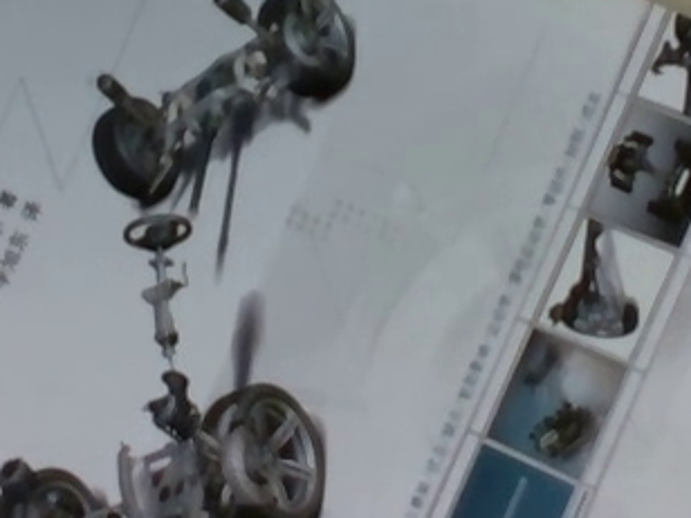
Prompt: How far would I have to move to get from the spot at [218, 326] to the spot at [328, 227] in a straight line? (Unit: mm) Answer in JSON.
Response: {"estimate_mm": 32}

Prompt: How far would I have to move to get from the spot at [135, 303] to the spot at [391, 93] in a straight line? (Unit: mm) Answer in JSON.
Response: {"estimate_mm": 73}

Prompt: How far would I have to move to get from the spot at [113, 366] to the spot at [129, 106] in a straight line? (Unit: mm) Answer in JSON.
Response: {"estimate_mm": 58}

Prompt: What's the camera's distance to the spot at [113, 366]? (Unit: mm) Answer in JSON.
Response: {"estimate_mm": 297}

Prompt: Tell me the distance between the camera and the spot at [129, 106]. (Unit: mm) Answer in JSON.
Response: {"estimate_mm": 302}

